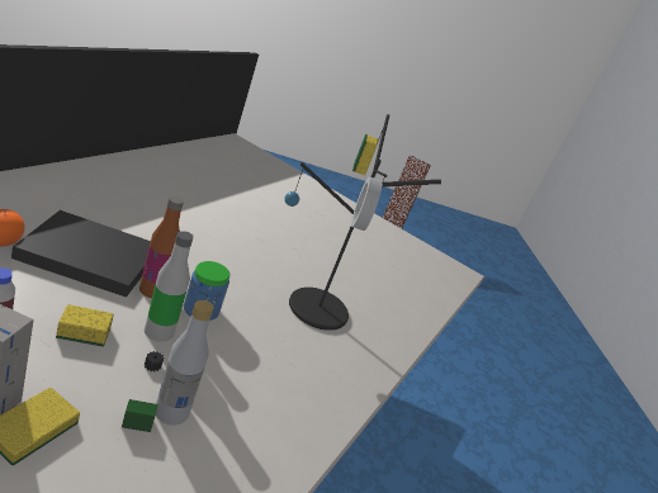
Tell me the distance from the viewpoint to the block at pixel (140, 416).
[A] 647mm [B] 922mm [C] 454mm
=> B
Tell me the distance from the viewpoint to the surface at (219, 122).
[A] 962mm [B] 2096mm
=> B
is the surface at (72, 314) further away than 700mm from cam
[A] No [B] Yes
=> B
